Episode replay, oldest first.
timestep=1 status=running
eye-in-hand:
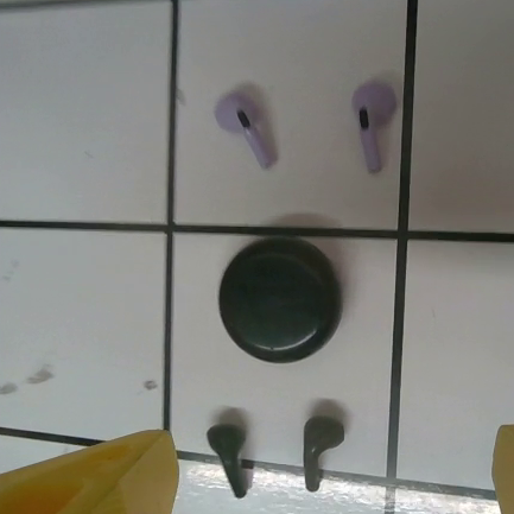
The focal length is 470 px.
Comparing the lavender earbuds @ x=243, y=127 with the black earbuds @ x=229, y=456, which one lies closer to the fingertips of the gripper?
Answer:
the black earbuds
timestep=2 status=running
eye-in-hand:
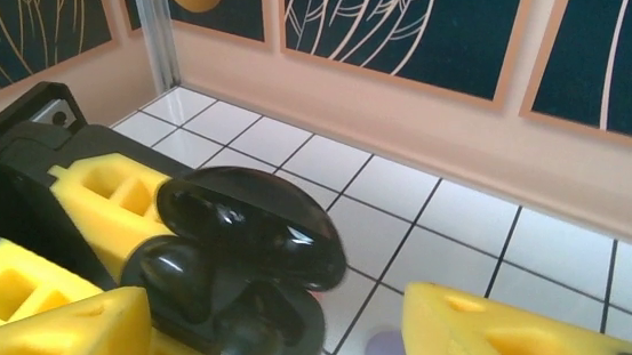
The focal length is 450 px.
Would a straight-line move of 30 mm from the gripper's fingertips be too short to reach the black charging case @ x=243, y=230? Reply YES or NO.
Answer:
NO
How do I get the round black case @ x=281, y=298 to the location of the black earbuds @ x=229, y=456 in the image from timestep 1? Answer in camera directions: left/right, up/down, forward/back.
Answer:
23 mm to the left, 66 mm down and 13 mm forward
